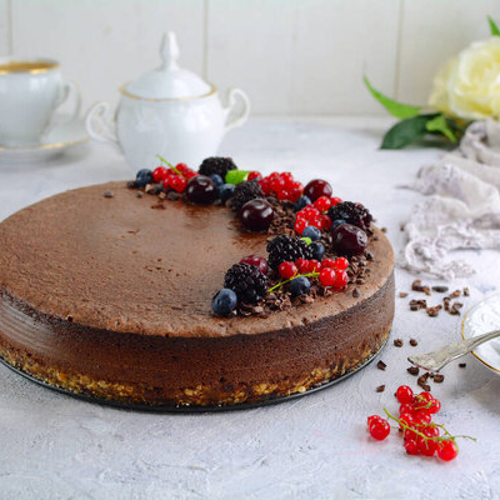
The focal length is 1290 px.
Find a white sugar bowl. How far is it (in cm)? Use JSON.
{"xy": [168, 115], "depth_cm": 105.5}
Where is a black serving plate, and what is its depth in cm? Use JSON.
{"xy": [176, 408], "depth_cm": 73.5}
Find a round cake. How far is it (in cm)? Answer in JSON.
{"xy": [156, 303], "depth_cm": 75.0}
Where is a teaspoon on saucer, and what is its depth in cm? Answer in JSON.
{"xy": [470, 344], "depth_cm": 75.4}
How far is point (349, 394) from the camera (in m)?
0.759
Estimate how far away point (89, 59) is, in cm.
131.0
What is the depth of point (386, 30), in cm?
132.2
